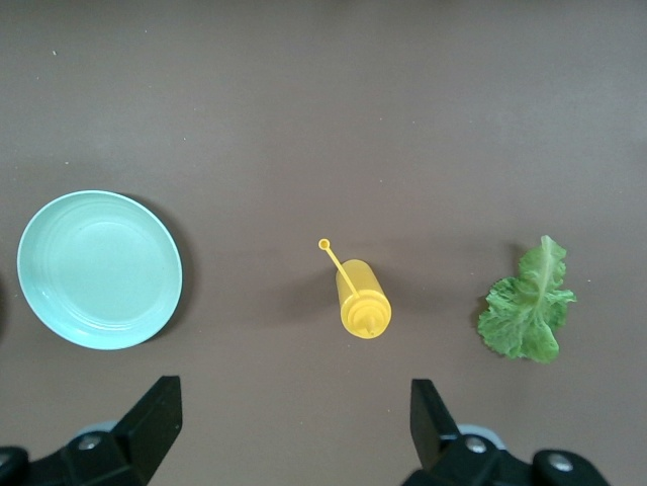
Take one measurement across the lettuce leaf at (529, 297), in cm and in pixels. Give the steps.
Real span ~ 10.3 cm
Endpoints: (493, 285), (567, 310)
Apparent span = sqrt((567 - 493)**2 + (310 - 285)**2) = 78 px
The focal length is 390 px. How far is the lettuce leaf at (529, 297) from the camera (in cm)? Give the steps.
Distance = focal length * real span / apparent span = 390 * 10.3 / 78 = 51.5 cm
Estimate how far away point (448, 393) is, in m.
0.533
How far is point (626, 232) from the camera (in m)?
0.498
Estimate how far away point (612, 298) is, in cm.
51.3
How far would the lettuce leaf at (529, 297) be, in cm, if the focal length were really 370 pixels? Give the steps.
Distance = focal length * real span / apparent span = 370 * 10.3 / 78 = 48.9 cm
